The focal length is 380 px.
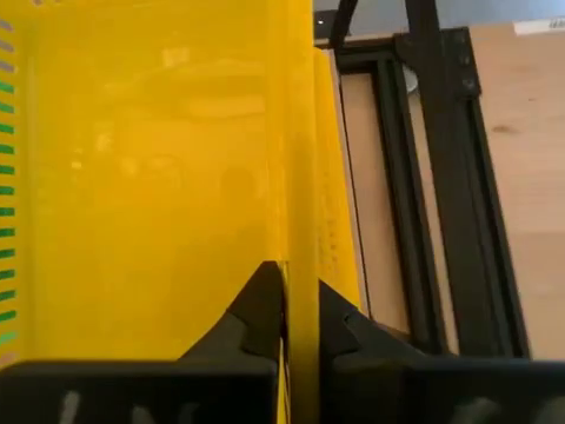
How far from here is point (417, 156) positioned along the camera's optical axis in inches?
12.26

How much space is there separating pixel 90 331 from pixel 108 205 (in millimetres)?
62

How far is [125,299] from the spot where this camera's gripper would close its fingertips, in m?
0.10

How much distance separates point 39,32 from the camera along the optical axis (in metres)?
0.18

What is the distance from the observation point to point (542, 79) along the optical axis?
13.47 inches

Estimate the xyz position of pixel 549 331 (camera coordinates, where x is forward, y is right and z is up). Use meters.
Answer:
(0.307, 0.201, -0.091)

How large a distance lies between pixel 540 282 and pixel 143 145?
0.31 meters

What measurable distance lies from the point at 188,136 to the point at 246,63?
4.4 centimetres

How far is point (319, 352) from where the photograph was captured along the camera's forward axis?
0.223 ft

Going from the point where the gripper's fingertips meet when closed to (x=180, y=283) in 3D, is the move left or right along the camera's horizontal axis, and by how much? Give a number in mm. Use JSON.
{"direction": "left", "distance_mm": 48}

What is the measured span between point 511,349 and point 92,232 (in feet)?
1.00

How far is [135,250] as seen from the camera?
0.587 ft

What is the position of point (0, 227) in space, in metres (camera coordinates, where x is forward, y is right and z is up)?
(0.168, -0.133, -0.008)

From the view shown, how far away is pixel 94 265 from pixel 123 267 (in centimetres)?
1.5

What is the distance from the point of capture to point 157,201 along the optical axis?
179 mm

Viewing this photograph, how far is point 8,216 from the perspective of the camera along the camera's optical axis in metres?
0.17

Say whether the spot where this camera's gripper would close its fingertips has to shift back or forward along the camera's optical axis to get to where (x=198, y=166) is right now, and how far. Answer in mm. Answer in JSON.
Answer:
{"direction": "forward", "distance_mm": 69}

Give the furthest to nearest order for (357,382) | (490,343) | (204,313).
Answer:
(490,343) → (204,313) → (357,382)

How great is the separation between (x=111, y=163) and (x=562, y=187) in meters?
0.34

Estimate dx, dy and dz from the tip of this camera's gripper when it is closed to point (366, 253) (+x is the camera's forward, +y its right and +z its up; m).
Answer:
(0.195, 0.065, -0.014)

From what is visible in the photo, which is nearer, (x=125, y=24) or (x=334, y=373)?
(x=334, y=373)

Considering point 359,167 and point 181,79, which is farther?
point 359,167

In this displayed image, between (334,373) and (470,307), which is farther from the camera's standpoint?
(470,307)

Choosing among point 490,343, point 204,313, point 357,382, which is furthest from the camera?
point 490,343

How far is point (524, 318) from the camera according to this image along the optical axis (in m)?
0.31

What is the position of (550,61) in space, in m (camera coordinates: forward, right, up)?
(0.345, 0.227, 0.128)

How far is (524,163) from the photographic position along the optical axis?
327 mm
